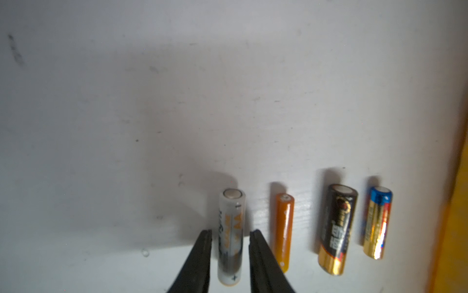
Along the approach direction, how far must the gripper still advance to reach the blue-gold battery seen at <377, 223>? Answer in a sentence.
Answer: The blue-gold battery seen at <377, 223> lies ahead of the gripper tips, along the gripper axis, by 0.2 inches.
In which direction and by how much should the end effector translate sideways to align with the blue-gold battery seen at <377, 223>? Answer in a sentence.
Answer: Lining my fingers up with the blue-gold battery seen at <377, 223> takes a sideways move of 3.5 inches to the right.
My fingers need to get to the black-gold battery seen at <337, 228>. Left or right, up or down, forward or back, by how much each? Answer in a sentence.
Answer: My fingers reach the black-gold battery seen at <337, 228> once I move 2.3 inches to the right, 0.3 inches up and 0.0 inches back.
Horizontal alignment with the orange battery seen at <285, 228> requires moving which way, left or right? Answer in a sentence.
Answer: Relative to my fingers, the orange battery seen at <285, 228> is on my right.
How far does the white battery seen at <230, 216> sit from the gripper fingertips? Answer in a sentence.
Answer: The Euclidean distance from the gripper fingertips to the white battery seen at <230, 216> is 0.9 inches.
